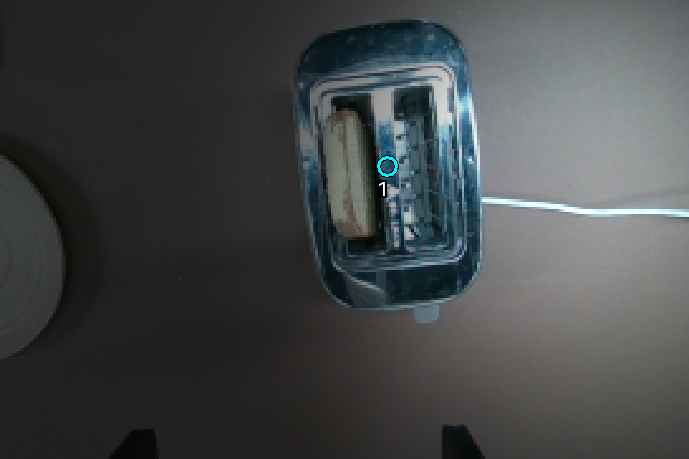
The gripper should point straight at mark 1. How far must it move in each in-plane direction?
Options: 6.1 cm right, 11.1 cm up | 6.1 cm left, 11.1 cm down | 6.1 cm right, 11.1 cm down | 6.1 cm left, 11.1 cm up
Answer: 6.1 cm right, 11.1 cm up
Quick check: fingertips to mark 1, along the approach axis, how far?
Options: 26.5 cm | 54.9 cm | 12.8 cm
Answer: 26.5 cm
